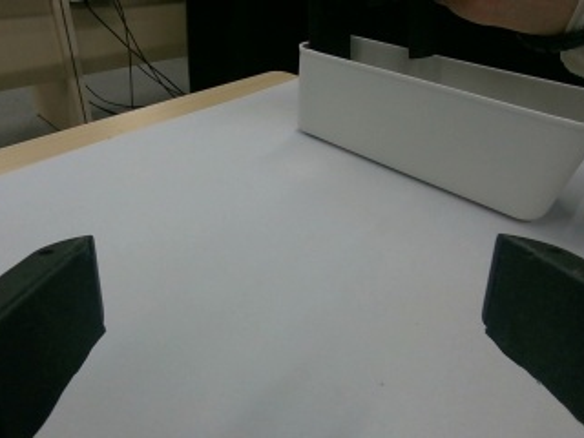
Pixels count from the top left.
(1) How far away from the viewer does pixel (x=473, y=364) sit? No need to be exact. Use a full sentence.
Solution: The distance from the camera to pixel (x=473, y=364) is 0.23 m.
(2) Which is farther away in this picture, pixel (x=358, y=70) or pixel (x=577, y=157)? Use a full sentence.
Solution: Between pixel (x=358, y=70) and pixel (x=577, y=157), the one lying at greater depth is pixel (x=358, y=70).
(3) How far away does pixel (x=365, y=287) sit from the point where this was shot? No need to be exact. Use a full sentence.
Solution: From the lens, pixel (x=365, y=287) is about 0.27 m away.
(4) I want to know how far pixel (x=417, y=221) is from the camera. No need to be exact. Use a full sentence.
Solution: The image puts pixel (x=417, y=221) at a depth of 0.35 m.
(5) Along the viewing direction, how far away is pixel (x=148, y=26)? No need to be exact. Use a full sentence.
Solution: Pixel (x=148, y=26) appears at a camera distance of 1.61 m.
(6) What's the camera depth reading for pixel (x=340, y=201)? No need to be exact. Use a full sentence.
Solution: In camera coordinates, pixel (x=340, y=201) has a depth of 0.36 m.
